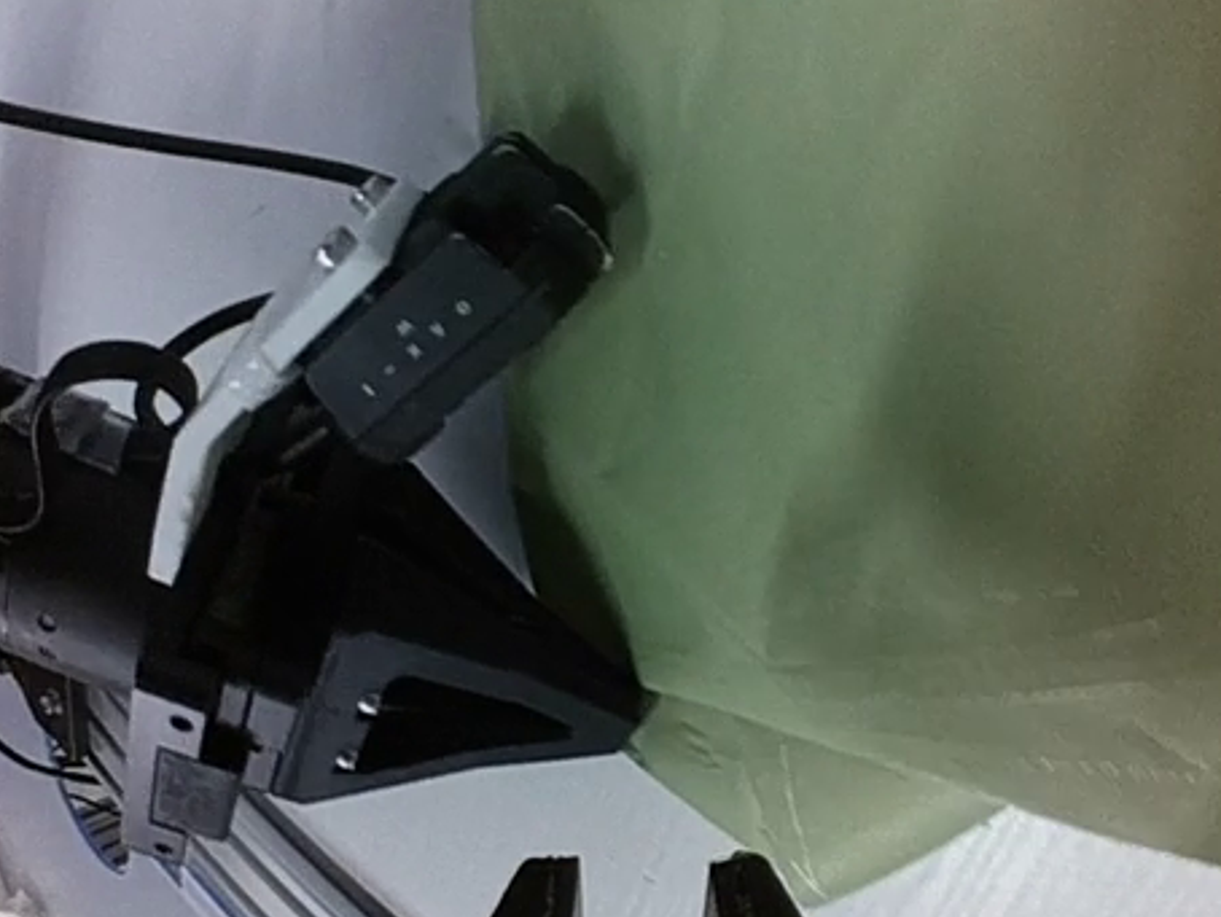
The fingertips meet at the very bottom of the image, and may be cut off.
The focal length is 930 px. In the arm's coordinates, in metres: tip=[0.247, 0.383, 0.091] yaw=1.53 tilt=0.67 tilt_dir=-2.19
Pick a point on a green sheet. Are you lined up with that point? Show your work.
Green sheet: pixel (1020, 434)
Spot straight below the gripper: (902, 657)
Error right in the image ≈ 0.019 m
Error up in the image ≈ 0.043 m
Image right, in the arm's axes = (cos(yaw), sin(yaw)) = (cos(1.53), sin(1.53)) = (0.041, 0.999)
Image up, in the arm's axes = (-sin(yaw), cos(yaw)) = (-0.999, 0.041)
Move = error right · image right + error up · image up = 0.019 · (0.041, 0.999) + 0.043 · (-0.999, 0.041) = (-0.042, 0.021) m
New position = tip + move = (0.247, 0.383) + (-0.042, 0.021) = (0.205, 0.404) m
Length of the move = √((-0.042)² + 0.021²) = 0.047 m
Lined up (within 0.02 m)? 0.047 ≥ 0.02, so no
